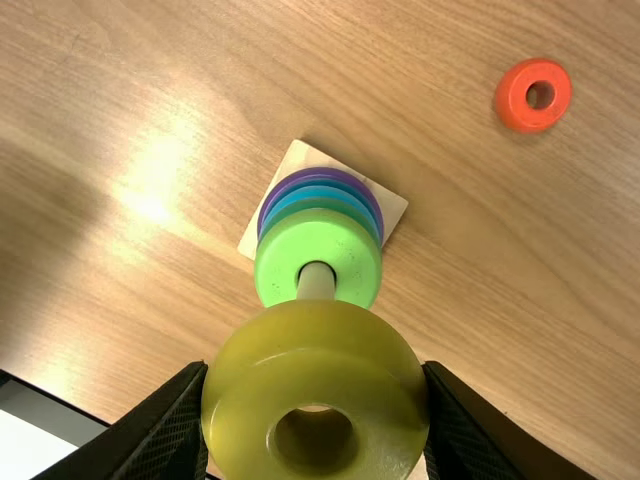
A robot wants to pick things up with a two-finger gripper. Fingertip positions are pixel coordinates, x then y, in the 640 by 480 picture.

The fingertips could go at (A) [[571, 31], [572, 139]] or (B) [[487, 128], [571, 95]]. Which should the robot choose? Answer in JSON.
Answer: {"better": "B", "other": "slips"}

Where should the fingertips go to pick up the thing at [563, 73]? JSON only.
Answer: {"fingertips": [[520, 43], [528, 148]]}

